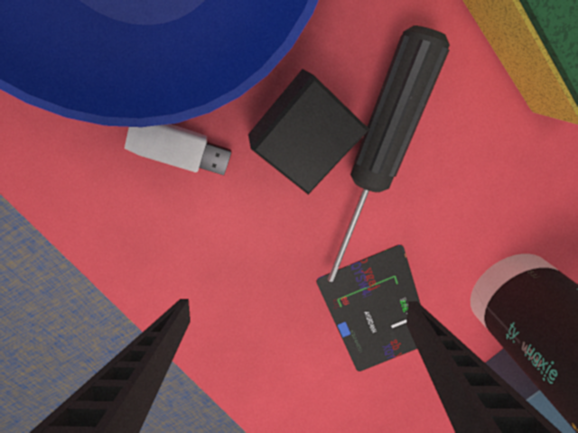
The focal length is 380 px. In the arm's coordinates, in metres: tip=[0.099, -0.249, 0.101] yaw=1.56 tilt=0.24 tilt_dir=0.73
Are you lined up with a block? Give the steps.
Block: pixel (306, 132)
Spot straight below the gripper: (274, 215)
Offset right in the picture ~ 0.011 m
Offset up in the picture ~ 0.049 m
Picture right, in the arm's axes = (cos(yaw), sin(yaw)) = (cos(1.56), sin(1.56)) = (0.011, 1.000)
Picture up, in the arm's axes = (-sin(yaw), cos(yaw)) = (-1.000, 0.011)
Move = offset right * picture right + offset up * picture up = 0.011 * (0.011, 1.000) + 0.049 * (-1.000, 0.011) = (-0.049, 0.012) m
Goal = tip + move = (0.099, -0.249) + (-0.049, 0.012) = (0.050, -0.237) m
Distance to move = sqrt((-0.049)**2 + 0.012**2) = 0.050 m
Lined up (within 0.02 m)? 0.050 >= 0.02, so no
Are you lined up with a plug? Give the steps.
Plug: pixel (178, 148)
Spot straight below the gripper: (274, 215)
Offset right in the picture ~ -0.041 m
Offset up in the picture ~ 0.040 m
Picture right, in the arm's axes = (cos(yaw), sin(yaw)) = (cos(1.56), sin(1.56)) = (0.011, 1.000)
Picture up, in the arm's axes = (-sin(yaw), cos(yaw)) = (-1.000, 0.011)
Move = offset right * picture right + offset up * picture up = -0.041 * (0.011, 1.000) + 0.040 * (-1.000, 0.011) = (-0.040, -0.041) m
Goal = tip + move = (0.099, -0.249) + (-0.040, -0.041) = (0.059, -0.290) m
Distance to move = sqrt((-0.040)**2 + (-0.041)**2) = 0.057 m
Lined up (within 0.02 m)? 0.057 >= 0.02, so no
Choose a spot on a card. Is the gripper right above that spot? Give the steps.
Card: pixel (372, 306)
Spot straight below the gripper: (274, 215)
Offset right in the picture ~ 0.059 m
Offset up in the picture ~ -0.066 m
Picture right, in the arm's axes = (cos(yaw), sin(yaw)) = (cos(1.56), sin(1.56)) = (0.011, 1.000)
Picture up, in the arm's axes = (-sin(yaw), cos(yaw)) = (-1.000, 0.011)
Move = offset right * picture right + offset up * picture up = 0.059 * (0.011, 1.000) + (-0.066) * (-1.000, 0.011) = (0.067, 0.058) m
Goal = tip + move = (0.099, -0.249) + (0.067, 0.058) = (0.166, -0.191) m
Distance to move = sqrt(0.067**2 + 0.058**2) = 0.089 m
Lined up (within 0.02 m)? 0.089 >= 0.02, so no
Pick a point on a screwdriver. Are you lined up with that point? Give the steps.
Screwdriver: pixel (396, 116)
Spot straight below the gripper: (274, 215)
Offset right in the picture ~ 0.051 m
Offset up in the picture ~ 0.053 m
Picture right, in the arm's axes = (cos(yaw), sin(yaw)) = (cos(1.56), sin(1.56)) = (0.011, 1.000)
Picture up, in the arm's axes = (-sin(yaw), cos(yaw)) = (-1.000, 0.011)
Move = offset right * picture right + offset up * picture up = 0.051 * (0.011, 1.000) + 0.053 * (-1.000, 0.011) = (-0.052, 0.052) m
Goal = tip + move = (0.099, -0.249) + (-0.052, 0.052) = (0.047, -0.197) m
Distance to move = sqrt((-0.052)**2 + 0.052**2) = 0.074 m
Lined up (within 0.02 m)? 0.074 >= 0.02, so no
